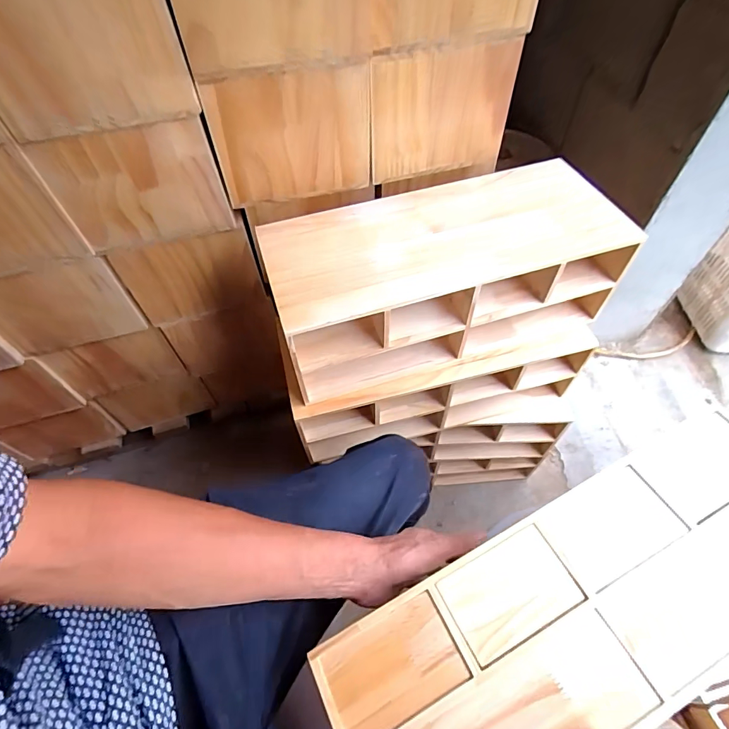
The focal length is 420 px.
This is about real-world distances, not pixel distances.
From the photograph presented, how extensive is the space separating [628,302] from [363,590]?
3.144 ft

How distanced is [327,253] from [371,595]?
38.2 cm

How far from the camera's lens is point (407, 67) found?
48.1 centimetres

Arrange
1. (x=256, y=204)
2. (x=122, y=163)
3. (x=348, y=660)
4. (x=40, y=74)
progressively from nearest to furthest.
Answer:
1. (x=348, y=660)
2. (x=40, y=74)
3. (x=122, y=163)
4. (x=256, y=204)

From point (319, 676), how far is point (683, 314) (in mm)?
1350

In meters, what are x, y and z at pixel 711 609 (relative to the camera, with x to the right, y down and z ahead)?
(0.281, 0.199, 0.343)

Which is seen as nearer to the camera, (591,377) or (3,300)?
(3,300)

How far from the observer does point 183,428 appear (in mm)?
994

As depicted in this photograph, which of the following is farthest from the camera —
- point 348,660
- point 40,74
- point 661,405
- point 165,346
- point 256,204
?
point 661,405

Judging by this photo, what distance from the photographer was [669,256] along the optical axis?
88.9 centimetres

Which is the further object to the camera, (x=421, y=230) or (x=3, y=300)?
(x=3, y=300)

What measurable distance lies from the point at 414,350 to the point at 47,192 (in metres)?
0.51

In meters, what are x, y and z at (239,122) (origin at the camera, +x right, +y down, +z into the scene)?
(-0.149, -0.289, 0.504)

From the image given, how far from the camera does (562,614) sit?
1.157ft

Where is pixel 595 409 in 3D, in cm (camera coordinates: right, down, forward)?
(57.0, 11.1, 104.4)

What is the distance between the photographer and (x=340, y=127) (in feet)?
1.74

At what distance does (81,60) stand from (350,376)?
458mm

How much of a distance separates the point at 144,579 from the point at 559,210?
60.3 cm

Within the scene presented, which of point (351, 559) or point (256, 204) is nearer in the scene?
point (351, 559)

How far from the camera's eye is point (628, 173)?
83.6 centimetres

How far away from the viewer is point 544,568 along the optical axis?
37.2 centimetres

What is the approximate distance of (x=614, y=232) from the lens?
525 mm

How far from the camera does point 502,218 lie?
21.72 inches
